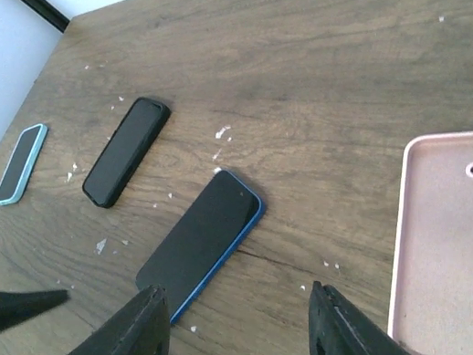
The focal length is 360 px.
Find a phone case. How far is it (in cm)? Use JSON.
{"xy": [459, 280], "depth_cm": 21.3}
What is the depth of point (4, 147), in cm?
73.5
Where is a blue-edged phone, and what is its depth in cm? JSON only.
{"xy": [214, 225], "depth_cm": 32.7}
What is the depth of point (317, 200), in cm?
29.1
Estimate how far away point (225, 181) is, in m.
0.342
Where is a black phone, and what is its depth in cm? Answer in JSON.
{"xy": [145, 119], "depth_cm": 45.9}
